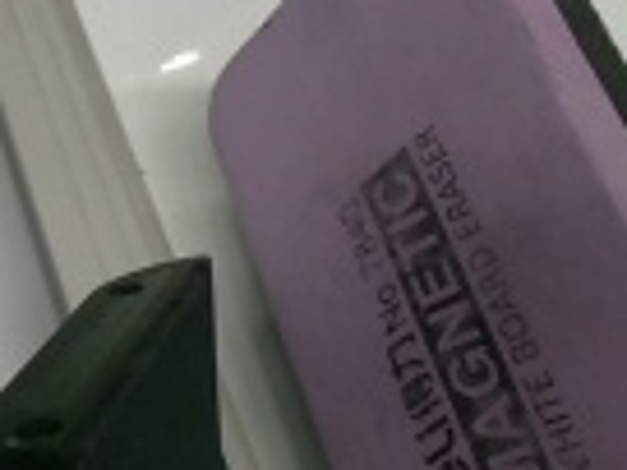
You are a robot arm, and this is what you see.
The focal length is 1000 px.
Q1. Depth of the spot at x=458, y=11 from the viewer? (Unit: millimetres) Roughly is fine.
A1. 117 mm.

Q2. Out of the spot at x=48, y=172 and the purple eraser at x=555, y=435, which is closer in?
A2. The purple eraser at x=555, y=435.

Q3. How far off is the spot at x=550, y=389 from whoever took this picture? (Unit: millimetres) Roughly is fine.
A3. 97 mm.

Q4. is the spot at x=311, y=172 further away than 200 mm from cam
A4. No.

Q5. depth from camera for the spot at x=514, y=251
(Unit: millimetres) Roughly is fine.
A5. 104 mm.

Q6. I need the actual distance from the spot at x=514, y=251 to the purple eraser at x=555, y=435, not the on-screen one. (Unit: millimetres) Roughly is fine.
A6. 20 mm.

Q7. For my depth test, please say which of the spot at x=191, y=172 and the spot at x=371, y=182 is the farther object.
A7. The spot at x=191, y=172.

